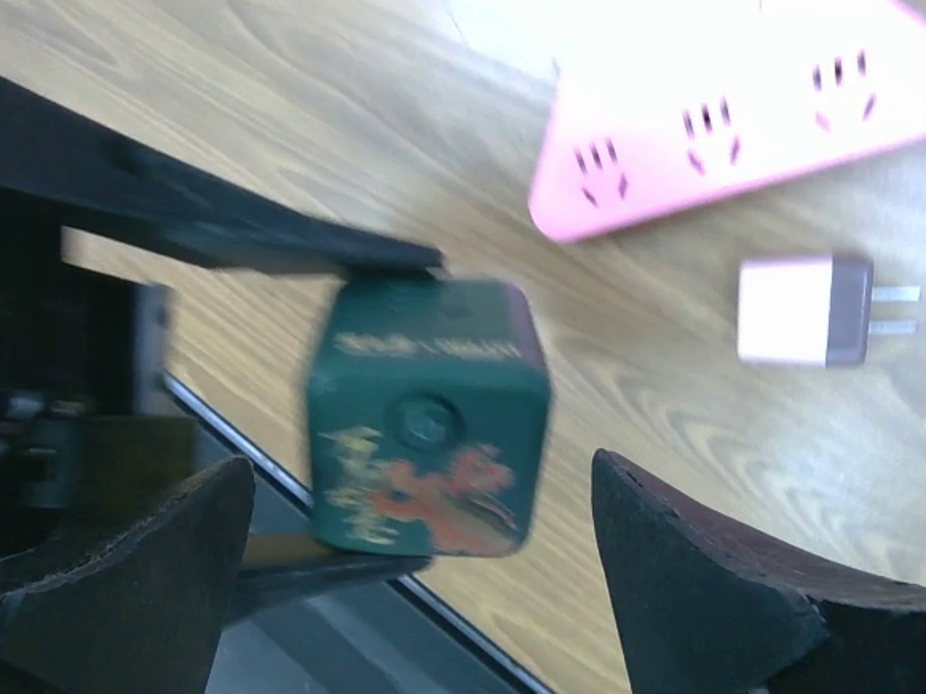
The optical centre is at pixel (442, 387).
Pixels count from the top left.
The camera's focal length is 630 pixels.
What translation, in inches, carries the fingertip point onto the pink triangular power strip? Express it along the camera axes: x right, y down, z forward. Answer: (3.5, -4.6, 3.2)
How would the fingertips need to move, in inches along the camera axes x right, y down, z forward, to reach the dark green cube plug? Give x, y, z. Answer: (0.1, -0.7, -0.5)
